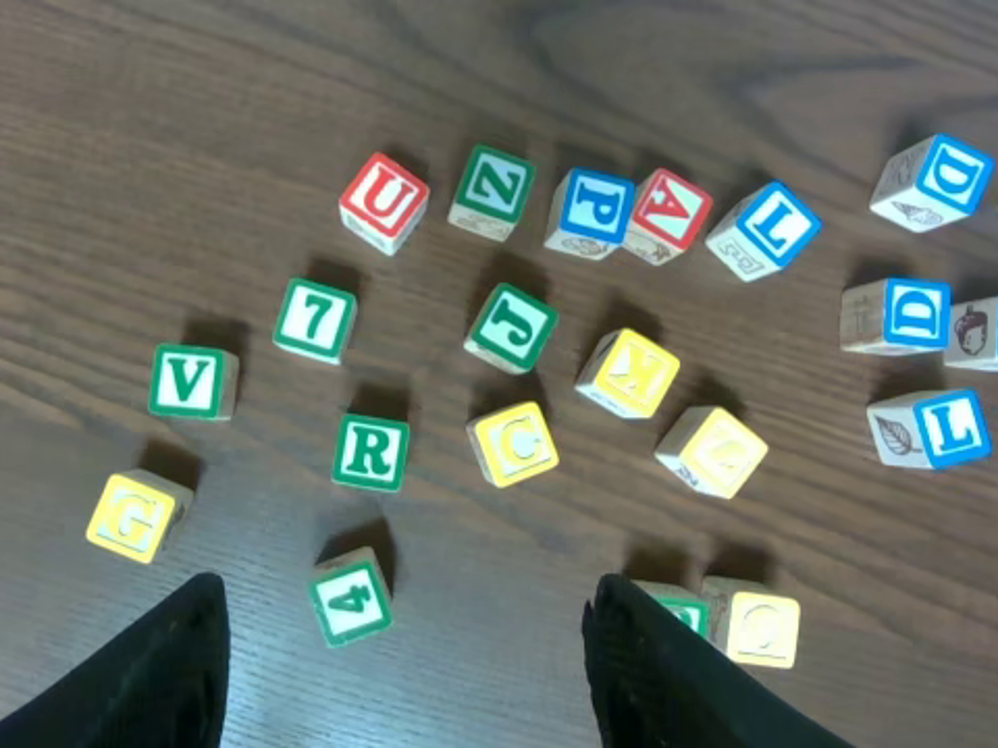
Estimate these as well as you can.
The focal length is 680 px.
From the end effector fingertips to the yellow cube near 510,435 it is 0.20 m.
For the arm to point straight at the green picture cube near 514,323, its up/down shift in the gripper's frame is 0.04 m down.
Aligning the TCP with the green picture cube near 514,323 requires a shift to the right.
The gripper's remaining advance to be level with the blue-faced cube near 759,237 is 0.23 m.
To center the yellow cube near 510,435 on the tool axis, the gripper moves 0.05 m right and 0.08 m down.
